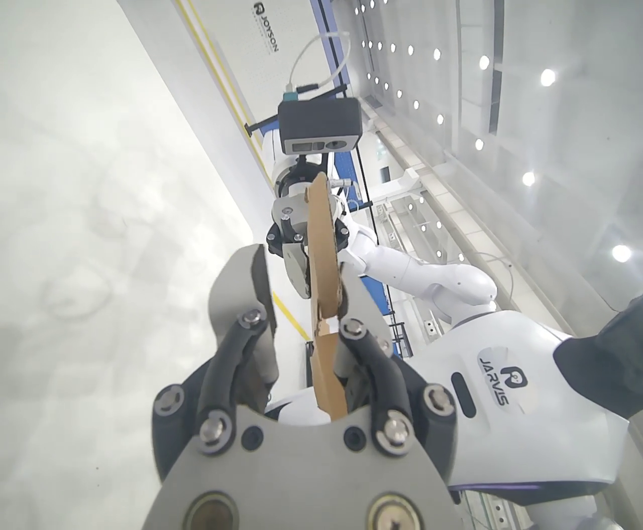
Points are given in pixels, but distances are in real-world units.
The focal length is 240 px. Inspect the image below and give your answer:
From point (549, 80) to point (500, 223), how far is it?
7.999 feet

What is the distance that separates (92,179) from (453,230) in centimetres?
627.5

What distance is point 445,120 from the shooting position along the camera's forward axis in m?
5.03

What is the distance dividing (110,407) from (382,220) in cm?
656.3

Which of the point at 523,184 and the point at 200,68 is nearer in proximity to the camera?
the point at 200,68

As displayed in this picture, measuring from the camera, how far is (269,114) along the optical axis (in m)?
2.61

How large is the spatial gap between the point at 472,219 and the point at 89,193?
6319mm

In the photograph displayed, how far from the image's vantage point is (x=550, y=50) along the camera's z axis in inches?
105.44

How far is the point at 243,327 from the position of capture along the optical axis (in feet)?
0.28

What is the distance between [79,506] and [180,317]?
0.788 ft

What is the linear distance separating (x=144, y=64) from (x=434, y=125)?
6.66 metres

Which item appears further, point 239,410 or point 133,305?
point 133,305

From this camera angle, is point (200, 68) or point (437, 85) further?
point (437, 85)

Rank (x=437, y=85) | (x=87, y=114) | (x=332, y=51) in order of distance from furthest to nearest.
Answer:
(x=437, y=85) → (x=332, y=51) → (x=87, y=114)

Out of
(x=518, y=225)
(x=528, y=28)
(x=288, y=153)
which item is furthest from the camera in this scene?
(x=518, y=225)

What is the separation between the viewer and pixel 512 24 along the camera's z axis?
3001 mm

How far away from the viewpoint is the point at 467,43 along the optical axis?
3810 mm

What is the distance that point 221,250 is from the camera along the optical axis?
0.55 metres

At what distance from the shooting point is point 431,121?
5454 millimetres

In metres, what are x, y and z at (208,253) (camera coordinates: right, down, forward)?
(-0.206, -0.033, 0.502)

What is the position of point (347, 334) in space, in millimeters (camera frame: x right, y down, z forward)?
(14, 23, 86)

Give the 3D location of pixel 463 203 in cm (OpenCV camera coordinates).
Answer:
(356.3, -150.0, 534.2)

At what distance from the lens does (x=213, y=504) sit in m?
0.05
